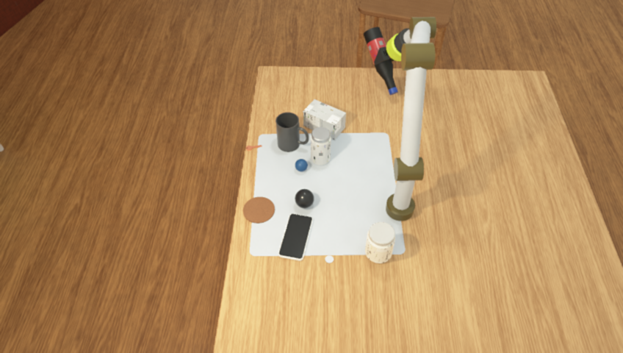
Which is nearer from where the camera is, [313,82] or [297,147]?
[297,147]

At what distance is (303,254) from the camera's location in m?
1.377

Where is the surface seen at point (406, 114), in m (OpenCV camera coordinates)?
(0.234, -0.153, 1.248)

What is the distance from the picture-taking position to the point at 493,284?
1324mm

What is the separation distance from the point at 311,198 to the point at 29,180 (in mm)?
1612

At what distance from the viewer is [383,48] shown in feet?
5.386

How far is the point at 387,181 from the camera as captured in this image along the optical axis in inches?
60.81

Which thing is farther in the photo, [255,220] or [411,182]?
[255,220]

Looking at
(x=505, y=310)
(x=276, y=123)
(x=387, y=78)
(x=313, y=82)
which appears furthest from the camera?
(x=313, y=82)

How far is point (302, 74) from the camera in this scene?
1.866m

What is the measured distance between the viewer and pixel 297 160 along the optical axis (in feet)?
5.098

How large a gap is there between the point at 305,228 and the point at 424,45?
1.919ft

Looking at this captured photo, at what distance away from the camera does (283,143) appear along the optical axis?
159.6 centimetres

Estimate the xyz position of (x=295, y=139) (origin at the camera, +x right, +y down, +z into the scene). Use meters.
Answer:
(-0.050, -0.116, 1.591)

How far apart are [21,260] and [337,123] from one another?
1469 millimetres

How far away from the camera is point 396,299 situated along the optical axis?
4.263 ft

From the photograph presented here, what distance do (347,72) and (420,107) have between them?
68.7 centimetres
